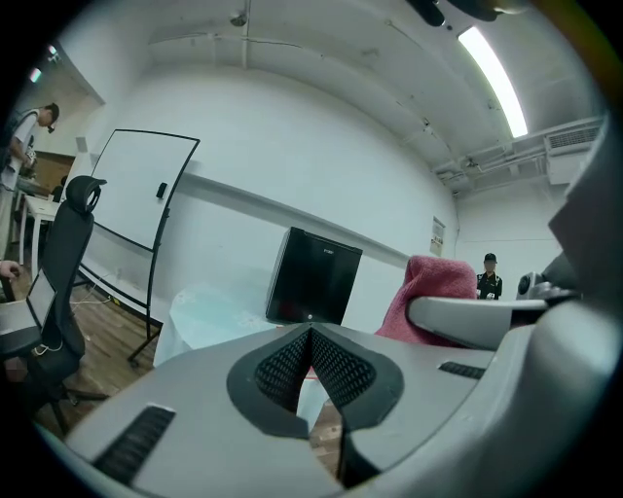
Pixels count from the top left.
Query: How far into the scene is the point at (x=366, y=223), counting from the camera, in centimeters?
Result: 138.4 cm.
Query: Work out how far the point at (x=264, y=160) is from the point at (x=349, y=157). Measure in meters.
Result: Around 0.837 m.
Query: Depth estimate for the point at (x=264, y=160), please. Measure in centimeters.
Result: Its depth is about 107.0 cm.
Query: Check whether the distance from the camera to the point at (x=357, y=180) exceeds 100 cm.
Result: yes
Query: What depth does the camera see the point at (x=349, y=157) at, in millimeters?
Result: I'd estimate 1315 mm.
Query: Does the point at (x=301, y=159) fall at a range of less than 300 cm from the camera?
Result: yes
